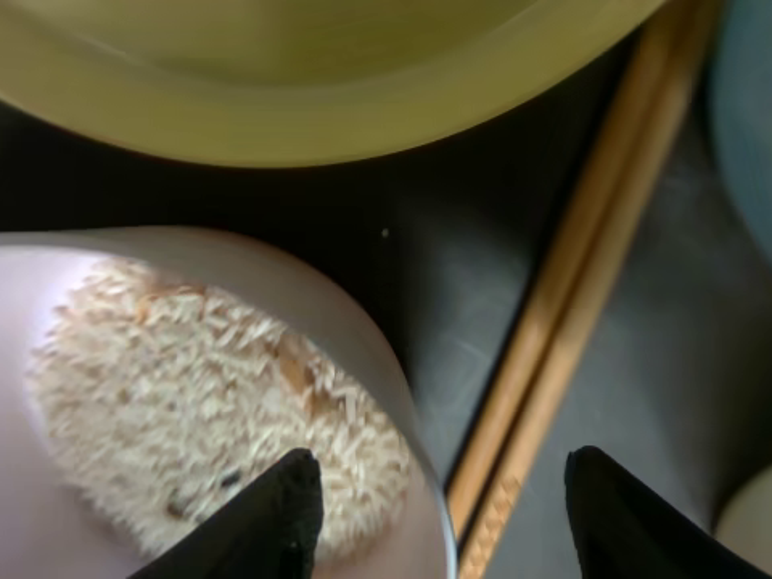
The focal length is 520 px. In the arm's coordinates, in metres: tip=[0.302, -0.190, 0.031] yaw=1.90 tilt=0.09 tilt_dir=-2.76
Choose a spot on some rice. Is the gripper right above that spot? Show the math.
Rice: at (182, 388)
Going straight down, the gripper lands at: (435, 373)
Offset right in the image ≈ -0.060 m
Offset up in the image ≈ 0.000 m
Image right, in the arm's axes = (cos(yaw), sin(yaw)) = (cos(1.90), sin(1.90)) = (-0.323, 0.946)
Image up, in the arm's axes = (-sin(yaw), cos(yaw)) = (-0.946, -0.323)
Move = offset right × image right + offset up × image up = -0.060 × (-0.323, 0.946) + 0.000 × (-0.946, -0.323) = (0.019, -0.057) m
Target = tip + move = (0.302, -0.190) + (0.019, -0.057) = (0.321, -0.247) m
Length of the move = √(0.019² + (-0.057)²) = 0.060 m
Lined up (within 0.02 m)? 0.060 ≥ 0.02, so no
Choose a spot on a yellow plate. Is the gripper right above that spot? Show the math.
Yellow plate: at (250, 82)
Going straight down, the gripper lands at: (435, 373)
Offset right in the image ≈ -0.037 m
Offset up in the image ≈ 0.067 m
Image right, in the arm's axes = (cos(yaw), sin(yaw)) = (cos(1.90), sin(1.90)) = (-0.323, 0.946)
Image up, in the arm's axes = (-sin(yaw), cos(yaw)) = (-0.946, -0.323)
Move = offset right × image right + offset up × image up = -0.037 × (-0.323, 0.946) + 0.067 × (-0.946, -0.323) = (-0.051, -0.057) m
Target = tip + move = (0.302, -0.190) + (-0.051, -0.057) = (0.251, -0.247) m
Length of the move = √((-0.051)² + (-0.057)²) = 0.076 m
Lined up (within 0.02 m)? 0.076 ≥ 0.02, so no
